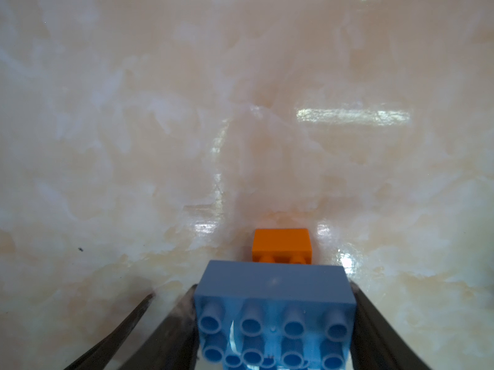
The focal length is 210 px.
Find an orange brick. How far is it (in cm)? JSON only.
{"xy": [281, 245], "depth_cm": 10.8}
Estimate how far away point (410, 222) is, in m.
0.123
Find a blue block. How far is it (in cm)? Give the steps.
Location: (274, 312)
Opposite edges: (196, 314), (353, 321)
Size in pixels = sqrt((353 - 196)**2 + (321 - 314)**2) = 157 px
Actual size ~ 5.4 cm
Depth = focal length * actual size / size in pixels = 210 * 5.4 / 157 = 7.2 cm
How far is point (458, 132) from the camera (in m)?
0.107
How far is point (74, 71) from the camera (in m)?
0.103
